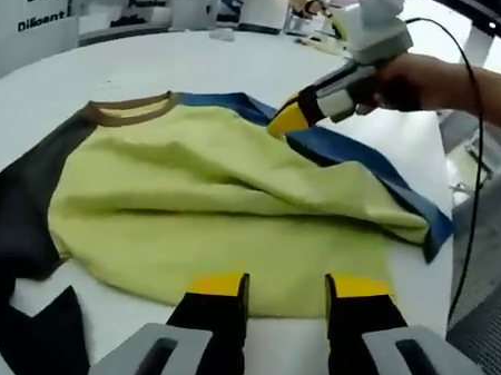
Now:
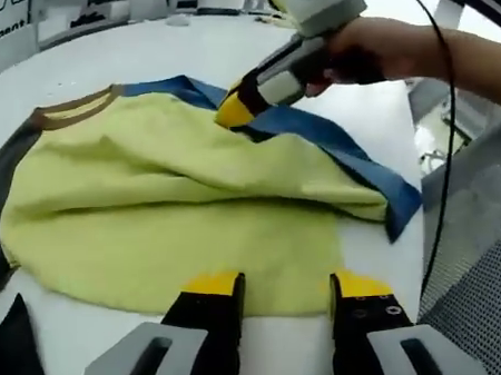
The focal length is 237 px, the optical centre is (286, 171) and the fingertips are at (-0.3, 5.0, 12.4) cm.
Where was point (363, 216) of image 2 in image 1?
[408, 238]
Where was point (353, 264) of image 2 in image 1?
[397, 280]
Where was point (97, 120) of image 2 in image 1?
[159, 125]
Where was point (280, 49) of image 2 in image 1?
[334, 72]
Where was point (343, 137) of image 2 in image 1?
[386, 165]
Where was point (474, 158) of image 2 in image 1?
[499, 193]
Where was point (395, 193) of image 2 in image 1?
[433, 220]
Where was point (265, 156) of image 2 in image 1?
[325, 177]
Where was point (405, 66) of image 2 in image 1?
[440, 98]
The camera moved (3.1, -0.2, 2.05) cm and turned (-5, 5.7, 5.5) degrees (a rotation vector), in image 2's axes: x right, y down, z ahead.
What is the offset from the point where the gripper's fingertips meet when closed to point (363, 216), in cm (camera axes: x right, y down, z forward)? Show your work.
Match in image 1: (408, 238)
Lens distortion: too large to triangulate
Depth by eye ≈ 18.0 cm
Right of the camera ≈ 6.1 cm
Down from the camera ≈ 3.6 cm
Offset = (right, down, depth) − fingertips = (6.1, 3.6, 18.0) − (-0.3, 5.0, 12.4) = (6.4, -1.4, 5.6) cm
Between the fingers? no
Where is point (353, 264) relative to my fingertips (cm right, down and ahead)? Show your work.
Match in image 1: (397, 280)
Lens distortion: too large to triangulate
Depth by eye ≈ 15.5 cm
Right of the camera ≈ 4.8 cm
Down from the camera ≈ 6.6 cm
Offset = (right, down, depth) − fingertips = (4.8, 6.6, 15.5) − (-0.3, 5.0, 12.4) = (5.1, 1.6, 3.1) cm
Between the fingers? no
